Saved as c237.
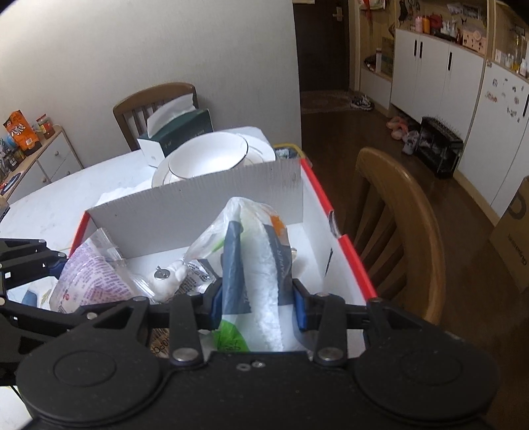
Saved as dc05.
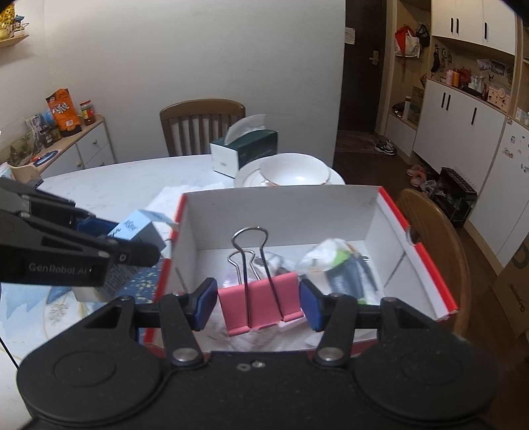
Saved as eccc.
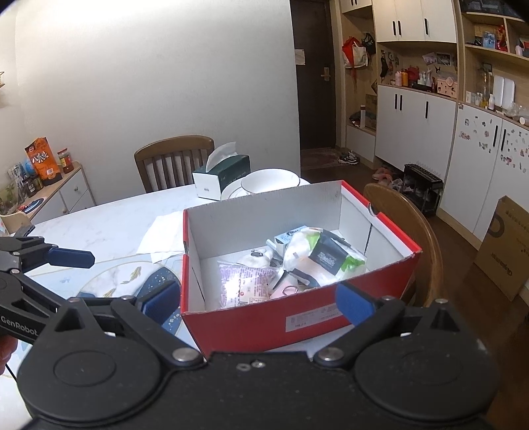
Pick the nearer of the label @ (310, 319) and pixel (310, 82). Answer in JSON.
{"result": "label @ (310, 319)"}
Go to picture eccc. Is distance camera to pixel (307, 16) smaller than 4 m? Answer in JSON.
{"result": true}
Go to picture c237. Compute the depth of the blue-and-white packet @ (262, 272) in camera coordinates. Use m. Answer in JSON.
{"result_m": 0.11}
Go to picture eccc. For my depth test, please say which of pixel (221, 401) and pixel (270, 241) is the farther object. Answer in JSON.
{"result": "pixel (270, 241)"}
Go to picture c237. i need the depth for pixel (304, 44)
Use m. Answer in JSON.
{"result_m": 2.14}
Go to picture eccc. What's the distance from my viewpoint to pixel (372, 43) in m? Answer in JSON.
{"result_m": 2.09}
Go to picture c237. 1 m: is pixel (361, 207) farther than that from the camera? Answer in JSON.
{"result": false}
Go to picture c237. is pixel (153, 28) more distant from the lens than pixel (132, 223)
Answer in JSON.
{"result": true}
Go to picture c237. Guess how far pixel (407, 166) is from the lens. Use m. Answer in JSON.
{"result_m": 1.59}
